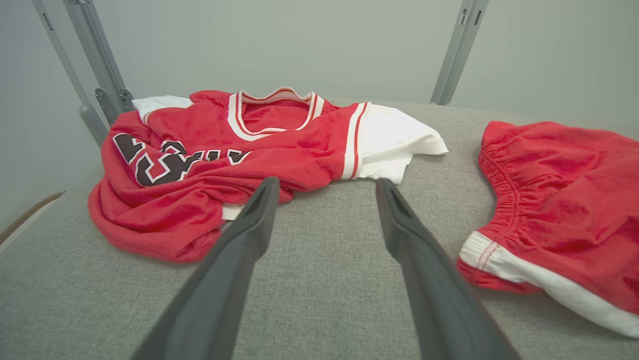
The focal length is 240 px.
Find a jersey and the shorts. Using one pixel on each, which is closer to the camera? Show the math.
Jersey: at (209, 165), depth ≈ 19.8 cm
Shorts: at (559, 199), depth ≈ 16.8 cm
Comparison: 16.8 < 19.8
Closer to the camera: shorts
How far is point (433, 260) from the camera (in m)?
0.069
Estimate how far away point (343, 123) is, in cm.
27.7
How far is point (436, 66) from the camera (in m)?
0.669
